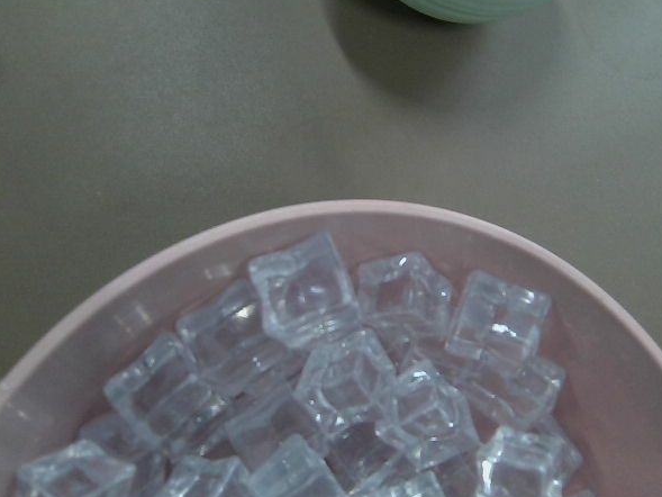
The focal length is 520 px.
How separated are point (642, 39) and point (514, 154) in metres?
0.122

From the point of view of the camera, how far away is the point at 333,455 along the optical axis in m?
0.150

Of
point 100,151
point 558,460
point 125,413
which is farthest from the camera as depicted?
point 100,151

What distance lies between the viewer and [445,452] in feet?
0.502

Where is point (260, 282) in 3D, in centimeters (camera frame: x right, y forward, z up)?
(-2.0, 14.5, -1.0)

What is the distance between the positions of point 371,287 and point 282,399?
0.139 feet

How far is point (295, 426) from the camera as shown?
15.0 centimetres

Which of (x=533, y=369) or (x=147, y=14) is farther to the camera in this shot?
(x=147, y=14)

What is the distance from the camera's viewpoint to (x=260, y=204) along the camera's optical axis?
8.98 inches

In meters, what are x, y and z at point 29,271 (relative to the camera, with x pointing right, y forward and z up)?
(-0.117, 0.203, -0.009)

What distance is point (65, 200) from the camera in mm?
211

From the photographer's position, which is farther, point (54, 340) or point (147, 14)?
point (147, 14)

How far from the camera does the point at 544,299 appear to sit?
6.26 inches

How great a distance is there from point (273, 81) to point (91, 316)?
162mm

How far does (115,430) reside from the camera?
13.9 cm

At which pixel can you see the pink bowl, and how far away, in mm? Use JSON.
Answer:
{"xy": [347, 209], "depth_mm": 139}

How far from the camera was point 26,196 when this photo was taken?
0.208 m

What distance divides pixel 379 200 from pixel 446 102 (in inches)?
2.58
